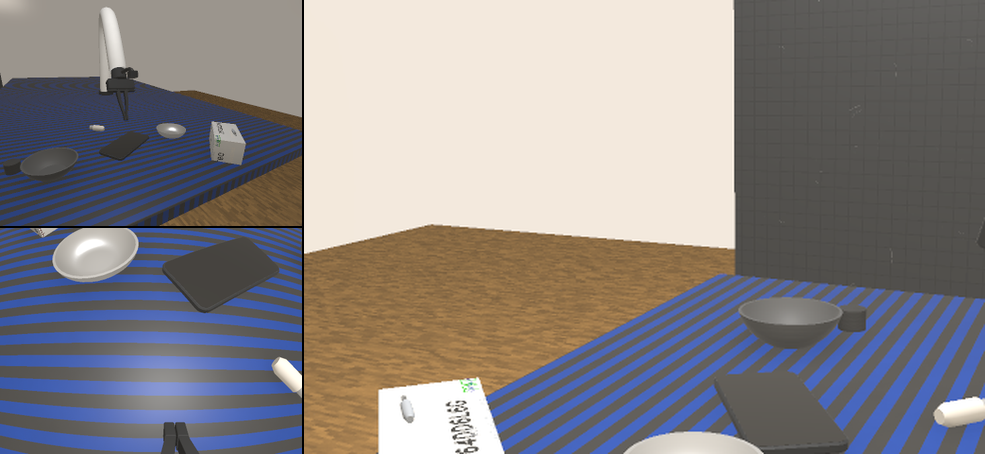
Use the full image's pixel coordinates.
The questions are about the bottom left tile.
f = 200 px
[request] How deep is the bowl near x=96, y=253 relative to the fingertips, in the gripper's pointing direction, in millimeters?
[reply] 93 mm.
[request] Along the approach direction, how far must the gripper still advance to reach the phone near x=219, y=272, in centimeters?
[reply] 7.9 cm.
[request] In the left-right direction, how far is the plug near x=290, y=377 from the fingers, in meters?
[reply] Right by 0.111 m.
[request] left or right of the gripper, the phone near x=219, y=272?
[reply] Right.
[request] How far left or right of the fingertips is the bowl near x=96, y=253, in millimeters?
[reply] Left by 83 mm.
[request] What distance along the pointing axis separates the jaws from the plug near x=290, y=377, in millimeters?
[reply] 15 mm.
